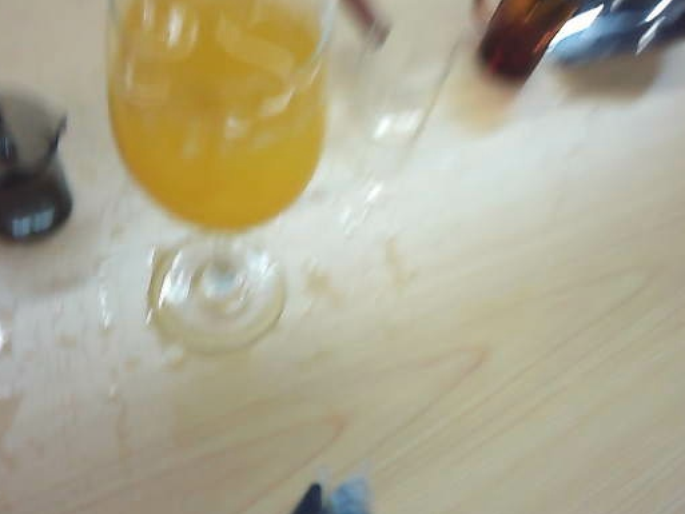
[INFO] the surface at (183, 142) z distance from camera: 20cm
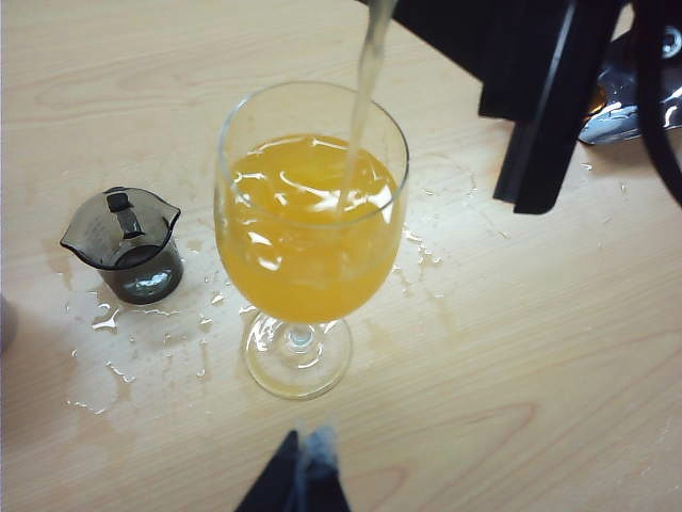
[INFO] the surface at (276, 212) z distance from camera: 18cm
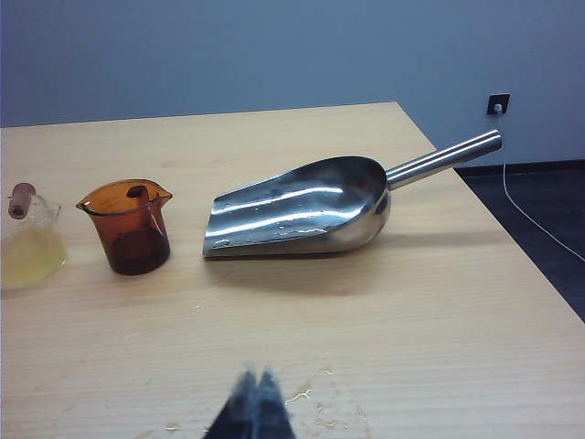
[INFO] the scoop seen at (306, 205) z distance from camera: 38cm
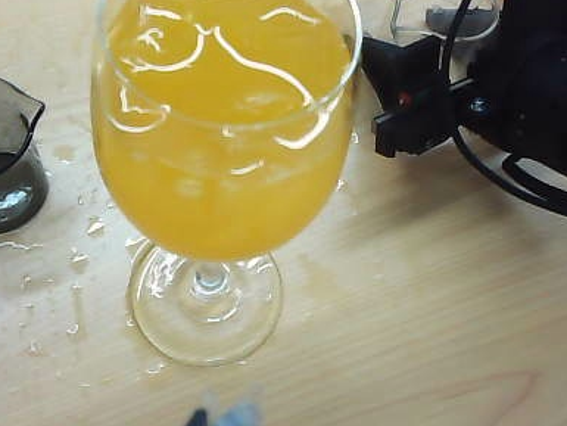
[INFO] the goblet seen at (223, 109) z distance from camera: 18cm
